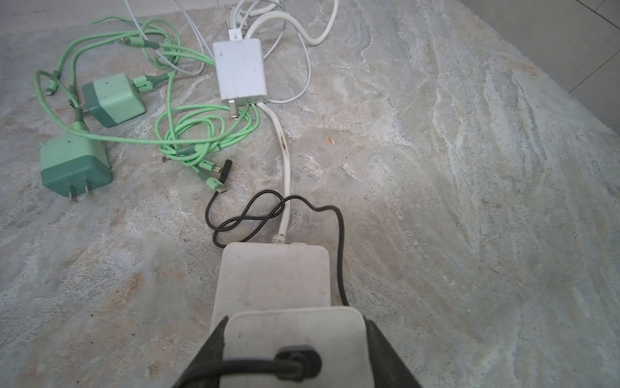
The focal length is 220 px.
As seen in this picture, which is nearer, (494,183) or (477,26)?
(494,183)

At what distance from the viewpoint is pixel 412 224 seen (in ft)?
0.675

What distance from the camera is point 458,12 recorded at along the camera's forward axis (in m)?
0.372

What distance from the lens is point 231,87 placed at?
0.226m

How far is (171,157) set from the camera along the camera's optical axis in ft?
0.699

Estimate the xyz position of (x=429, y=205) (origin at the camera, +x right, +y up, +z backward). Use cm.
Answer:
(13.0, 0.3, -21.5)

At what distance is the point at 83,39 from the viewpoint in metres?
0.305

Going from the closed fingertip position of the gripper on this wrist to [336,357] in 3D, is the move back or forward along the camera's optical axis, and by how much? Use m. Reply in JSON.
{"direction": "back", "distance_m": 0.018}

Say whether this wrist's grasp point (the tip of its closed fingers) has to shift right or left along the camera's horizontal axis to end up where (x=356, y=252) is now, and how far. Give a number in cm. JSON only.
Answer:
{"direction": "right", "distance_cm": 5.2}

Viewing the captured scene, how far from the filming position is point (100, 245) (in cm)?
18.9

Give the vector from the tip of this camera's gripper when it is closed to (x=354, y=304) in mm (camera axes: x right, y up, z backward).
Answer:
(46, -21, -81)

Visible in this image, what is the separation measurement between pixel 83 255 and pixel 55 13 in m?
0.394

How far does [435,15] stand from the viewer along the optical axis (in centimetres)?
36.6

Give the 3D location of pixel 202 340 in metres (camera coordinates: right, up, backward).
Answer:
(-0.071, -0.091, -0.162)

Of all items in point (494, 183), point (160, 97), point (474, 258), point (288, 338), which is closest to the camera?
point (288, 338)

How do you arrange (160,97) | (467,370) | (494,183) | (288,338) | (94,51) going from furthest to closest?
(94,51) → (160,97) → (494,183) → (467,370) → (288,338)

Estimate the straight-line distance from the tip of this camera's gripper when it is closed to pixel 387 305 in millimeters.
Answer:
112

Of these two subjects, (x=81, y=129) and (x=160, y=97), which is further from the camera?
(x=160, y=97)

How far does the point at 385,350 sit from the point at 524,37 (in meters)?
0.537

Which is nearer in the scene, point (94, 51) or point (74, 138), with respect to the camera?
point (74, 138)

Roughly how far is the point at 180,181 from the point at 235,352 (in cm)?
18.5

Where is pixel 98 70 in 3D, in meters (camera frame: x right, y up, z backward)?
(-0.259, 0.168, -0.282)

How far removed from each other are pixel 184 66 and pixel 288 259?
0.288 metres

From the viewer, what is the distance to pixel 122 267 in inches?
7.14

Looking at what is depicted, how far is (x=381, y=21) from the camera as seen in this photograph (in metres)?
0.351

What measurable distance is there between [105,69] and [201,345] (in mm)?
342

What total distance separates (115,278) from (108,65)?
27.4 centimetres
